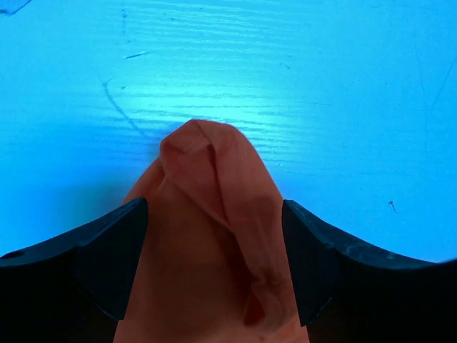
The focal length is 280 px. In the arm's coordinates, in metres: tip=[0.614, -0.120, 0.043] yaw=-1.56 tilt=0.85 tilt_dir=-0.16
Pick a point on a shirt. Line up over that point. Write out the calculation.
Shirt: pixel (214, 171)
Going straight down, the gripper lands at: (210, 202)
Error right in the image ≈ 0.002 m
Error up in the image ≈ 0.018 m
Image right, in the arm's axes = (cos(yaw), sin(yaw)) = (cos(-1.56), sin(-1.56)) = (0.011, -1.000)
Image up, in the arm's axes = (-sin(yaw), cos(yaw)) = (1.000, 0.011)
Move = error right * image right + error up * image up = 0.002 * (0.011, -1.000) + 0.018 * (1.000, 0.011) = (0.018, -0.002) m
Goal = tip + move = (0.614, -0.120) + (0.018, -0.002) = (0.632, -0.122) m
Length of the move = sqrt(0.018^2 + (-0.002)^2) = 0.018 m
Lined up to begin with (within 0.02 m)? 0.018 < 0.02, so yes
